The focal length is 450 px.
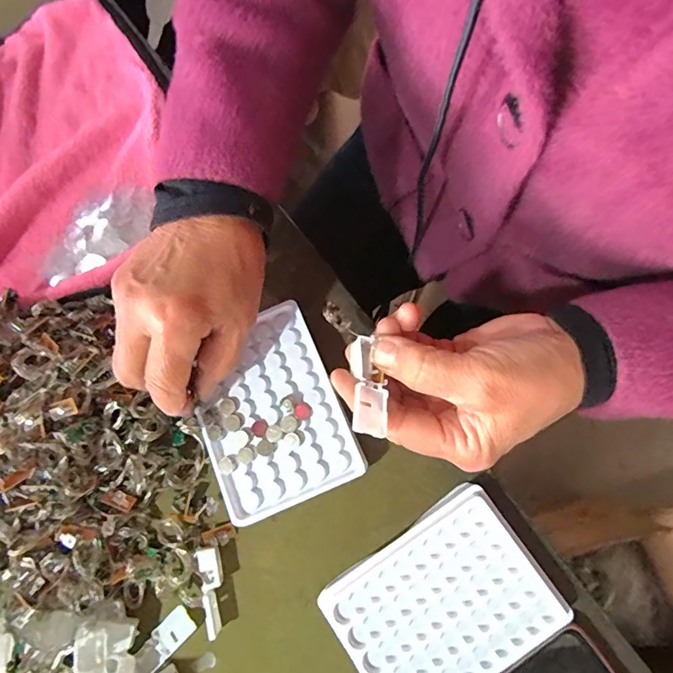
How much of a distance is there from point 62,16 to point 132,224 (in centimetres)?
25.1

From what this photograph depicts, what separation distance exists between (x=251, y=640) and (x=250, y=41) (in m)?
0.38

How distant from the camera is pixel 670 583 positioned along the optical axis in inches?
29.90

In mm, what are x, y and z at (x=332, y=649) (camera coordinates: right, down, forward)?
(-3, 203, 293)

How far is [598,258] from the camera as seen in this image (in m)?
0.29

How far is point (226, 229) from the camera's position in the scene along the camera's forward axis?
25.8 cm

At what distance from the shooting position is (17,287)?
38.0cm

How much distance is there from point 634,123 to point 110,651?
0.41 m

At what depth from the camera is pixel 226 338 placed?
10.94 inches

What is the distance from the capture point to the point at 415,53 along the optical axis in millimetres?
277

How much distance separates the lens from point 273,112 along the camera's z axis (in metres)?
0.28

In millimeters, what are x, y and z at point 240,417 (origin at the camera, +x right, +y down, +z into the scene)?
(-66, 56, 310)

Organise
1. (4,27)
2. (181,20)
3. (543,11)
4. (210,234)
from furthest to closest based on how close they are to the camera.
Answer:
1. (4,27)
2. (181,20)
3. (210,234)
4. (543,11)

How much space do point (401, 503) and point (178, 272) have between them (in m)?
0.21

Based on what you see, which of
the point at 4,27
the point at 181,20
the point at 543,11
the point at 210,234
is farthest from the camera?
the point at 4,27

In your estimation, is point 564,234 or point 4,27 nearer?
point 564,234

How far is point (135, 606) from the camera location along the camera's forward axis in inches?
12.22

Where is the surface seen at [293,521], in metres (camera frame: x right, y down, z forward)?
(-0.030, 0.131, 0.318)

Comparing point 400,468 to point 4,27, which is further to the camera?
point 4,27

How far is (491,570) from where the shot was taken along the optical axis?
0.28 meters

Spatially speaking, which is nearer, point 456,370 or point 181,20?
point 456,370

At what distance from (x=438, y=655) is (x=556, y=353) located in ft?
0.63

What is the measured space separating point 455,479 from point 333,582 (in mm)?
106
